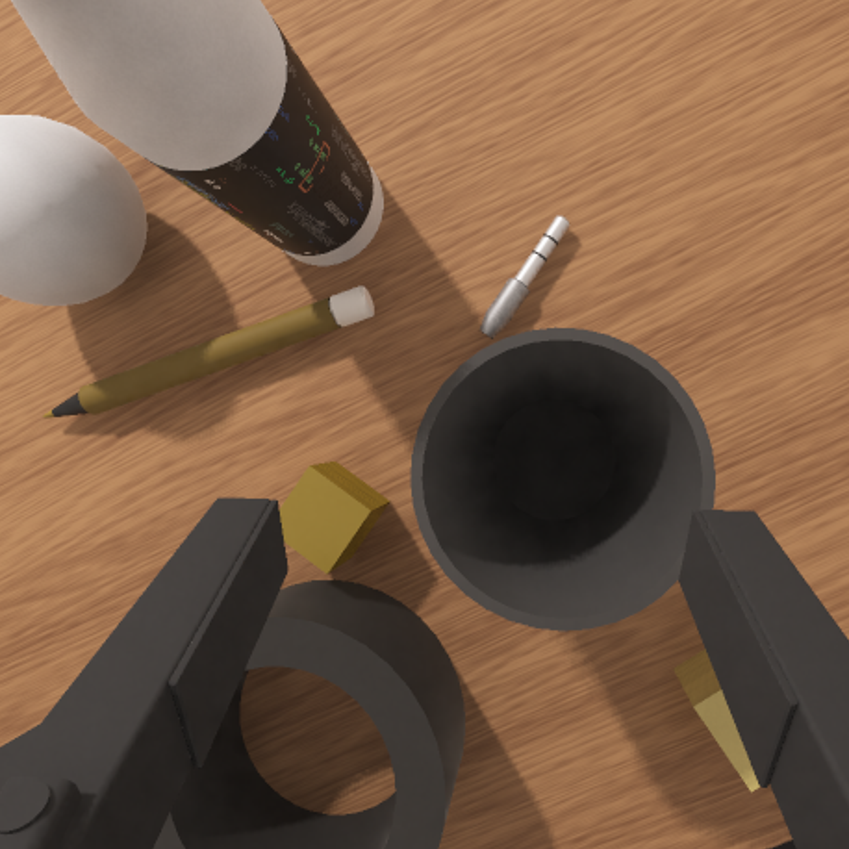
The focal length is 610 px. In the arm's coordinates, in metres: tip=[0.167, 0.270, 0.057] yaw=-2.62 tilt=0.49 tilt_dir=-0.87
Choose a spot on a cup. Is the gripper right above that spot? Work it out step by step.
Cup: pixel (560, 479)
Going straight down, the gripper lands at: (515, 480)
Gap right in the image ≈ 0.017 m
Gap up in the image ≈ 0.001 m
Image right, in the arm's axes = (cos(yaw), sin(yaw)) = (cos(-2.62), sin(-2.62)) = (-0.867, -0.498)
Image up, in the arm's axes = (-sin(yaw), cos(yaw)) = (0.498, -0.867)
Move = gap right × image right + gap up × image up = 0.017 × (-0.867, -0.498) + 0.001 × (0.498, -0.867) = (-0.014, -0.009) m
Target = tip + move = (0.167, 0.270) + (-0.014, -0.009) = (0.153, 0.261) m
Distance to move = √((-0.014)² + (-0.009)²) = 0.017 m
Lined up (within 0.02 m)? 0.017 < 0.02, so yes
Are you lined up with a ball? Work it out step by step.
Ball: pixel (43, 212)
Going straight down, the gripper lands at: (515, 480)
Gap right in the image ≈ -0.153 m
Gap up in the image ≈ 0.088 m
Image right, in the arm's axes = (cos(yaw), sin(yaw)) = (cos(-2.62), sin(-2.62)) = (-0.867, -0.498)
Image up, in the arm's axes = (-sin(yaw), cos(yaw)) = (0.498, -0.867)
Move = gap right × image right + gap up × image up = -0.153 × (-0.867, -0.498) + 0.088 × (0.498, -0.867) = (0.176, 0.000) m
Target = tip + move = (0.167, 0.270) + (0.176, 0.000) = (0.343, 0.270) m
Distance to move = √(0.176² + 0.000²) = 0.176 m
Lined up (within 0.02 m)? 0.176 ≥ 0.02, so no
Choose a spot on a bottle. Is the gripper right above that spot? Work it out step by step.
Bottle: pixel (175, 60)
Going straight down, the gripper lands at: (515, 480)
Gap right in the image ≈ -0.066 m
Gap up in the image ≈ 0.094 m
Image right, in the arm's axes = (cos(yaw), sin(yaw)) = (cos(-2.62), sin(-2.62)) = (-0.867, -0.498)
Image up, in the arm's axes = (-sin(yaw), cos(yaw)) = (0.498, -0.867)
Move = gap right × image right + gap up × image up = -0.066 × (-0.867, -0.498) + 0.094 × (0.498, -0.867) = (0.104, -0.049) m
Target = tip + move = (0.167, 0.270) + (0.104, -0.049) = (0.271, 0.221) m
Distance to move = √(0.104² + (-0.049)²) = 0.115 m
Lined up (within 0.02 m)? 0.115 ≥ 0.02, so no
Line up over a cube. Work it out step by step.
Cube: pixel (330, 514)
Going straight down, the gripper lands at: (515, 480)
Gap right in the image ≈ -0.064 m
Gap up in the image ≈ -0.012 m
Image right, in the arm's axes = (cos(yaw), sin(yaw)) = (cos(-2.62), sin(-2.62)) = (-0.867, -0.498)
Image up, in the arm's axes = (-sin(yaw), cos(yaw)) = (0.498, -0.867)
Move = gap right × image right + gap up × image up = -0.064 × (-0.867, -0.498) + (-0.012) × (0.498, -0.867) = (0.050, 0.042) m
Target = tip + move = (0.167, 0.270) + (0.050, 0.042) = (0.217, 0.312) m
Distance to move = √(0.050² + 0.042²) = 0.065 m
Already lined up (within 0.02 m)? 0.065 ≥ 0.02, so no
